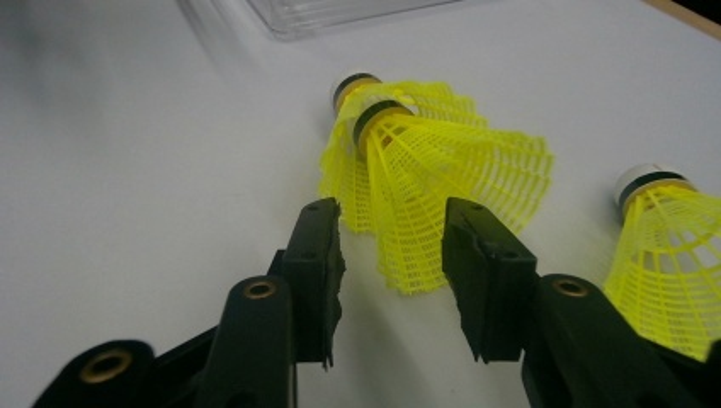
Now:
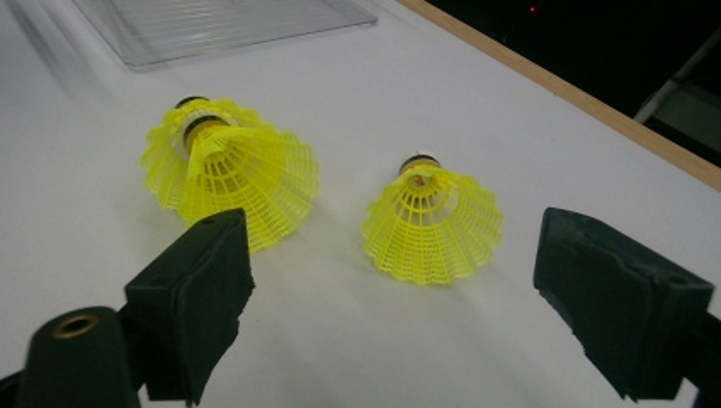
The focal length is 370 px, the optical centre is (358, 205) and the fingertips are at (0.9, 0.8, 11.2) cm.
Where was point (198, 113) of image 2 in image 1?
[375, 96]
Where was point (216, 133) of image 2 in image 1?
[416, 127]
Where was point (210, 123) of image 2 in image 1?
[391, 110]
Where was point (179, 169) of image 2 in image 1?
[355, 170]
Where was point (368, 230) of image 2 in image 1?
[612, 282]
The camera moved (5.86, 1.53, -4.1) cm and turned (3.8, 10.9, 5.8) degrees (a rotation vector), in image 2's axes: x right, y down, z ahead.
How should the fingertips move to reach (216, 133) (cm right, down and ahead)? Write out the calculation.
Same point in image 1: (416, 127)
Lens distortion: small
Corrected for the turn = (416, 127) rotated by (-3.8, -10.9, -5.8) degrees = (338, 151)
Disparity in x = 338 - 216 = 122 px
Pixels from centre = 338 - 358 = -20 px
Depth = (focal length × move right - pixels from centre × move ahead) / disparity = (370 × 5.86 - (-20) × (-4.1)) / 122 = (2168.2 - 82) / 122 = 2086.2 / 122 = 17.1 cm
Right of the camera = (x - centre x) × depth / focal length = (216 - 358) × 17.1 / 370 = -6.6 cm
Down from the camera = (y - centre y) × depth / focal length = (133 - 205) × 17.1 / 370 = -3.3 cm
From the fingertips = (right, down, depth) - fingertips = (-6.6, -3.3, 17.1) - (0.9, 0.8, 11.2) = (-7.5, -4.1, 5.9) cm
Is that point where the fingertips would close? no
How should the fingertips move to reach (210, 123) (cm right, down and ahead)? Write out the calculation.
Same point in image 1: (391, 110)
Lens distortion: small
Corrected for the turn = (391, 110) rotated by (-3.8, -10.9, -5.8) degrees = (312, 136)
Disparity in x = 312 - 210 = 102 px
Pixels from centre = 312 - 358 = -46 px
Depth = (focal length × move right - pixels from centre × move ahead) / disparity = (370 × 5.86 - (-46) × (-4.1)) / 102 = (2168.2 - 188.6) / 102 = 1979.6 / 102 = 19.4 cm
Right of the camera = (x - centre x) × depth / focal length = (210 - 358) × 19.4 / 370 = -7.8 cm
Down from the camera = (y - centre y) × depth / focal length = (123 - 205) × 19.4 / 370 = -4.3 cm
From the fingertips = (right, down, depth) - fingertips = (-7.8, -4.3, 19.4) - (0.9, 0.8, 11.2) = (-8.7, -5.1, 8.2) cm
Is that point where the fingertips would close? no
